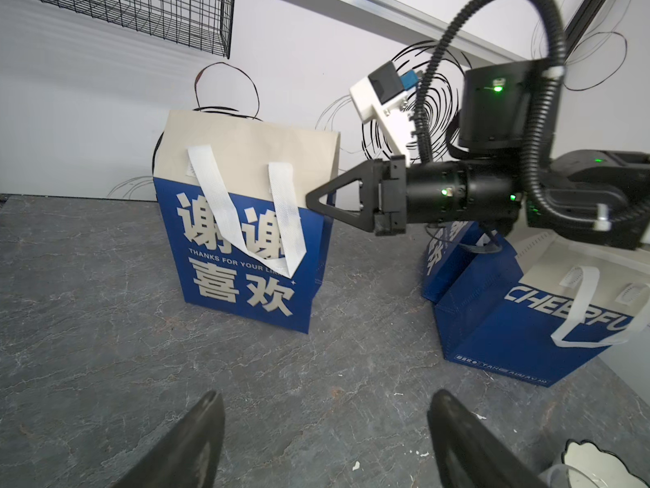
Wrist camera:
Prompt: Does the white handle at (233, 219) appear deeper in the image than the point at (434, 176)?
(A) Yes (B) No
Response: A

